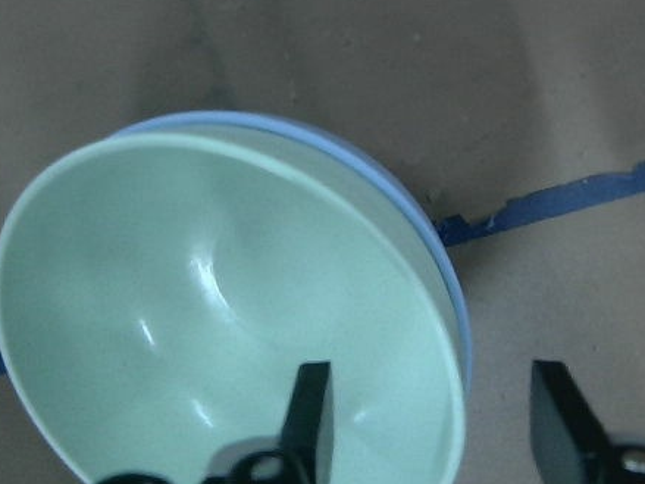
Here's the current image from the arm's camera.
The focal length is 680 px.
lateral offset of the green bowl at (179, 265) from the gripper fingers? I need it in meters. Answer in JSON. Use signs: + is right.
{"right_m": -0.081}
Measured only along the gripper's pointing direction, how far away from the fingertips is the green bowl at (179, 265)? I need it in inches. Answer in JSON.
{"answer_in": 3.0}
